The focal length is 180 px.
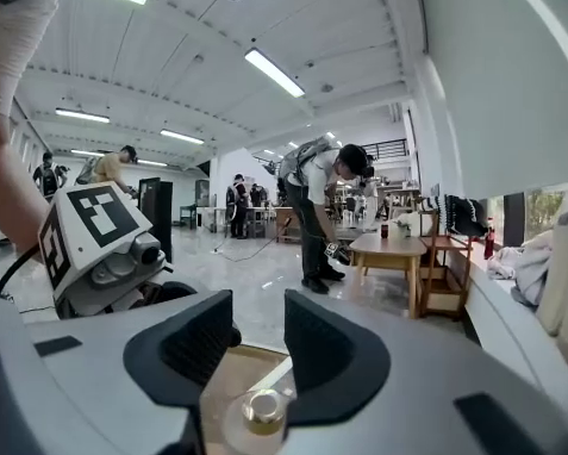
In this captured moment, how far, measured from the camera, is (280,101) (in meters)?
3.134

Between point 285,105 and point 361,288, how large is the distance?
3.562 metres

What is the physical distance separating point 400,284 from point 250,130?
463.1 cm

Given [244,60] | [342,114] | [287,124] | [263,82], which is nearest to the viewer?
[244,60]

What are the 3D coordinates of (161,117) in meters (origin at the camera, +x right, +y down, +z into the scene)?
(-2.821, -2.518, 3.124)

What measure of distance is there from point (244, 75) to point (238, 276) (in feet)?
9.877

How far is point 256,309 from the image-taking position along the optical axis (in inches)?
51.13

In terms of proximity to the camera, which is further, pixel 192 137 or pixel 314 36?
pixel 192 137

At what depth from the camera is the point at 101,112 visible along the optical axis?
2.322m

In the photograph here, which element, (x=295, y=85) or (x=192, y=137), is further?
(x=192, y=137)

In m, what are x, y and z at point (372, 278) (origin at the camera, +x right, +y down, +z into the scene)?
(0.933, 0.546, 1.855)

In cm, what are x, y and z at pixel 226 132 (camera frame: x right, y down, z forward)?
(-151.6, -255.4, 429.5)

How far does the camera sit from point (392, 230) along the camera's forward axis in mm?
1494

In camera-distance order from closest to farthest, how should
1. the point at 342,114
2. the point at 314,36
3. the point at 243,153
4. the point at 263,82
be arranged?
the point at 314,36
the point at 263,82
the point at 342,114
the point at 243,153

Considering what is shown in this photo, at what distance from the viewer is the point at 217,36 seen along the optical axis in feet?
4.509

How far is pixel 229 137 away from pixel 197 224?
8.845 feet

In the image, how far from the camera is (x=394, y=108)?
195.52 inches

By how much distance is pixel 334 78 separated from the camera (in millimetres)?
2413

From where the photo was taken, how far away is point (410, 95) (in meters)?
2.410

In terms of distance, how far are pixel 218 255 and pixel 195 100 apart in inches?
118.93

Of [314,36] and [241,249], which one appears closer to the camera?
[314,36]

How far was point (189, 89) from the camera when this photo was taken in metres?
2.402

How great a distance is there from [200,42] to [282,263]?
319.7 cm
